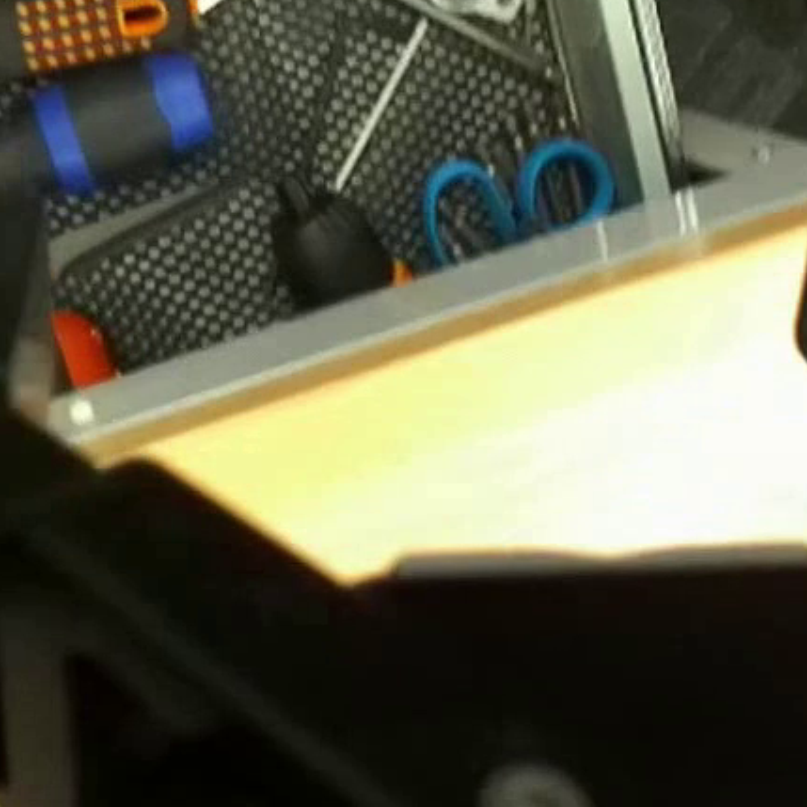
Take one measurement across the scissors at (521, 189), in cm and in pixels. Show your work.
Physical span ~ 7.3 cm
Opposite edges: (421, 219), (608, 165)
Span in the image = sqrt((608 - 421)**2 + (219 - 165)**2) = 195 px
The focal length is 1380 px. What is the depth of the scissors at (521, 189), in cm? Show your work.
Depth = focal length * physical span / span in the image = 1380 * 7.3 / 195 = 51.7 cm
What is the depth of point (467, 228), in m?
0.530
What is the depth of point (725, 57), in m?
1.212
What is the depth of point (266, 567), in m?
0.082
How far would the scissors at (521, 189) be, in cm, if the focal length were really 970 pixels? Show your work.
Depth = focal length * physical span / span in the image = 970 * 7.3 / 195 = 36.3 cm
